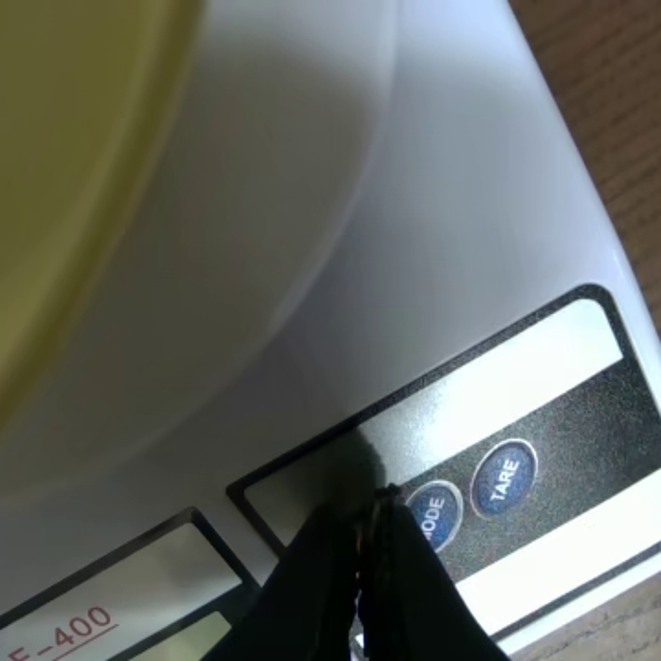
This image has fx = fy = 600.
(1) Of two statements, 'the white scale at <463, 357> is left of the centre' and 'the white scale at <463, 357> is right of the centre', which is true, the second or the first?
Solution: the second
(2) Moving the blue button at <504, 476> away from the photo's centre by pulling: which side is the puller on, right or left?
Solution: right
(3) If the camera swivels sideways, in which direction, left or right, is the blue button at <504, 476> lost before it is ever centred?
Solution: left
